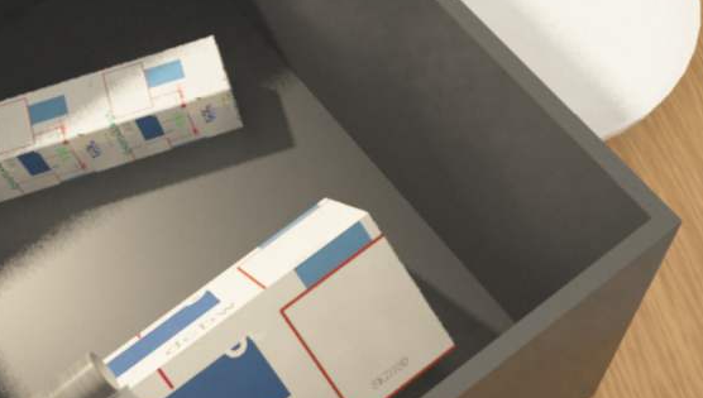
> Quick one: depth of the surface at (19, 70), in cm? A rough figure will do.
65 centimeters
> The surface at (429, 281) vs the box near (249, 375): is the first one farther from the camera?
yes
> Quick one: how much further out is the surface at (151, 253) than the surface at (568, 375), in cm? A rough figure will do.
15 centimeters
> Distance of the surface at (368, 191) from camera < 100 centimeters?
yes
> depth from camera for the surface at (30, 106)
Give it in cm. A rough figure will do.
59 centimeters
> Compute the depth of the surface at (132, 190) in camera coordinates. Give it in cm. A rough figure will do.
61 centimeters
